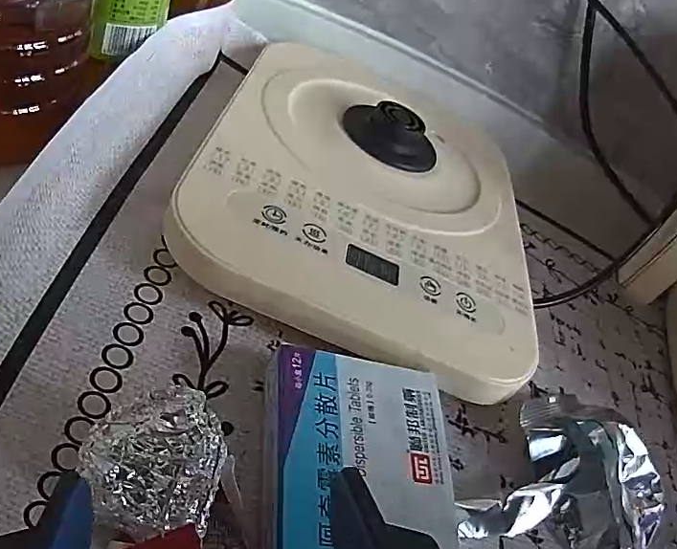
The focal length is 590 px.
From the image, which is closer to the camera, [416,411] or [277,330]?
[416,411]

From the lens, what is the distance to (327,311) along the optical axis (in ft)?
0.703

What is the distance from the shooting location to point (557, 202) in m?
0.416

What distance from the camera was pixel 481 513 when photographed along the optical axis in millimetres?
207

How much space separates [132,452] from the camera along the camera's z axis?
0.137 meters

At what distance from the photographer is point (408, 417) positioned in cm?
20.1

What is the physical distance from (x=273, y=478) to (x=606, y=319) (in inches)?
10.93

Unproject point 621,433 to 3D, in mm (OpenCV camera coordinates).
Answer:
(128, 65, 232)

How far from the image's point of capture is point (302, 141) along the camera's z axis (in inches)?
11.20

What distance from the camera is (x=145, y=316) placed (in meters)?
0.210

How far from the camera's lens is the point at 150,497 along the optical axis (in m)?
0.134

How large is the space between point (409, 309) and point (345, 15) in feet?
0.770

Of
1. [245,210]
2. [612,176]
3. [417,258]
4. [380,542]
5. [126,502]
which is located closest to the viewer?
[380,542]

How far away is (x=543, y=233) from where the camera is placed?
395mm

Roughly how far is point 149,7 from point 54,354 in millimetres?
182

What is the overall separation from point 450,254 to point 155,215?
13.4 centimetres

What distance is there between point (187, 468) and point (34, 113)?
0.171m

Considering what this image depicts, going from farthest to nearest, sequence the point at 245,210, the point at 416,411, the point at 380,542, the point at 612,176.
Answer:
the point at 612,176
the point at 245,210
the point at 416,411
the point at 380,542

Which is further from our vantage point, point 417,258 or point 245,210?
point 417,258

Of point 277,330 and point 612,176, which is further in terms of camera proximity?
point 612,176

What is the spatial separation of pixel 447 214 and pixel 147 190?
0.146 meters

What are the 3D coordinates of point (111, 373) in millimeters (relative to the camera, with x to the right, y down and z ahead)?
(-77, 33, 188)

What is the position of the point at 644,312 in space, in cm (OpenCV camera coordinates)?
(23.0, 2.1, 39.6)
